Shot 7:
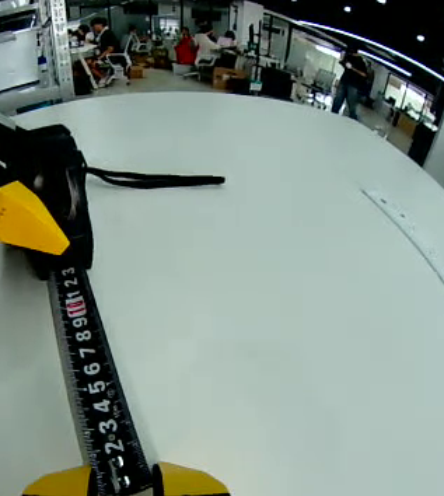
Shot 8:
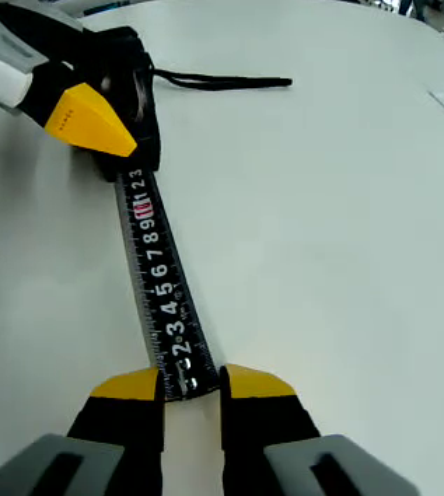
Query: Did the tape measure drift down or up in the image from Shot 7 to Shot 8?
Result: Up
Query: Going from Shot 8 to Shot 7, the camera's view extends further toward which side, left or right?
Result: Right
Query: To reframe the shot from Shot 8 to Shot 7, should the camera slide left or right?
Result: Right
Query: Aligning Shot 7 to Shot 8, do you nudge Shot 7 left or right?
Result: Right
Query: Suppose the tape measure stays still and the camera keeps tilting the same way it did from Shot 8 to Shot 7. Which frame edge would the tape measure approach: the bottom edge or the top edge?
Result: The bottom edge
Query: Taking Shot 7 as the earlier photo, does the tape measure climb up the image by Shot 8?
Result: Yes
